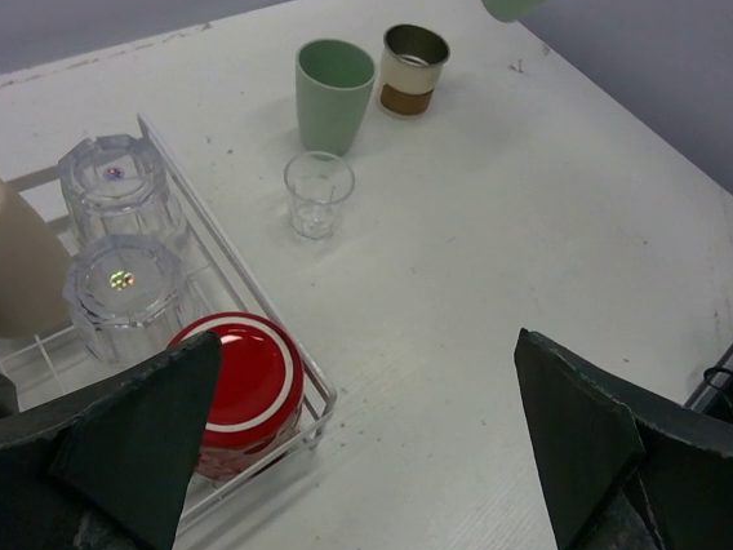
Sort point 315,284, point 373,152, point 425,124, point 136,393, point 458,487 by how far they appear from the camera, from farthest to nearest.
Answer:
point 425,124 → point 373,152 → point 315,284 → point 458,487 → point 136,393

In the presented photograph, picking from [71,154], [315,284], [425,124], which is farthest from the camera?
[425,124]

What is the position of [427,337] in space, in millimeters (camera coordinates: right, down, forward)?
(57, 58, 466)

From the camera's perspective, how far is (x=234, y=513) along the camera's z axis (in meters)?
0.366

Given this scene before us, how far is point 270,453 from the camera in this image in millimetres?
300

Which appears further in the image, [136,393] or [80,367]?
[80,367]

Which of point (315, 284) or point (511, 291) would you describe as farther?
point (511, 291)

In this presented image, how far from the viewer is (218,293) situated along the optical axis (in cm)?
45.4

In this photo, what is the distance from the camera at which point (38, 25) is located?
0.566 metres

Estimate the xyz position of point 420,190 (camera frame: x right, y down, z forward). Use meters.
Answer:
(0.060, -0.094, 0.559)

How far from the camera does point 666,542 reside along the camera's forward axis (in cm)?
6.4

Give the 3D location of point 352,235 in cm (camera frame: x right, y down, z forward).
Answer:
(-1.3, -4.0, 51.2)

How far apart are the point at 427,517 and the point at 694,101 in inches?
26.37

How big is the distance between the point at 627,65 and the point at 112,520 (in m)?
0.855

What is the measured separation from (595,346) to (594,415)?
45.3 centimetres

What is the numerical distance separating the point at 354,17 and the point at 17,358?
1.918 ft

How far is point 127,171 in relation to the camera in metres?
0.346

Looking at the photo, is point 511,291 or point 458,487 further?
point 511,291

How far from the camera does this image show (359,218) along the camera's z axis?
0.525 meters

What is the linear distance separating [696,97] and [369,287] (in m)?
0.563

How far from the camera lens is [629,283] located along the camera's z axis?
0.542 meters

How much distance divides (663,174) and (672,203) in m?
0.050

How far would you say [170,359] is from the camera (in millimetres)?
123
